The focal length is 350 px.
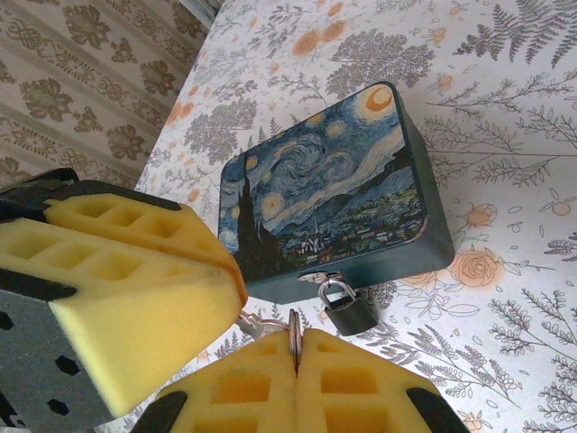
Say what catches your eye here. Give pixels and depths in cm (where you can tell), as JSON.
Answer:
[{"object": "padlock", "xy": [350, 312], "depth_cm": 26.1}, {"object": "key ring", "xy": [293, 325]}, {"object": "Starry Night tin", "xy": [325, 189], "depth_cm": 25.3}, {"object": "floral table", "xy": [505, 135], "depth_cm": 26.6}]

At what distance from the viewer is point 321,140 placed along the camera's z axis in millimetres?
273

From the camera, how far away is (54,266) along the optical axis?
0.083 metres

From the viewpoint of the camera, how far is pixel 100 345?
0.077 meters

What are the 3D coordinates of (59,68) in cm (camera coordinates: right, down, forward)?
(-37.6, -24.1, 56.6)

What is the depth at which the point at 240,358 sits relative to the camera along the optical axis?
0.076m

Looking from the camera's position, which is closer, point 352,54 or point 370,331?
point 370,331

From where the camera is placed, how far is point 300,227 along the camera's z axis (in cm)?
25.5

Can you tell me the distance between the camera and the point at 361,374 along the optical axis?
7.1 centimetres

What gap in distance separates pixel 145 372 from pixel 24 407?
0.124 feet

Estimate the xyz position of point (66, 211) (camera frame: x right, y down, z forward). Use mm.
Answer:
(-66, -1, 102)

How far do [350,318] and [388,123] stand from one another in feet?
0.472

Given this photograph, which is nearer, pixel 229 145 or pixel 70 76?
pixel 229 145

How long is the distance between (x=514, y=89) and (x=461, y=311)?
17.8 cm

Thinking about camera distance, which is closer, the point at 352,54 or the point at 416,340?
the point at 416,340

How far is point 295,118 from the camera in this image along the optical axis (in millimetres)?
419

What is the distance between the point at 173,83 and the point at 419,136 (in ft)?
1.917

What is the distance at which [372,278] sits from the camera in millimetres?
264
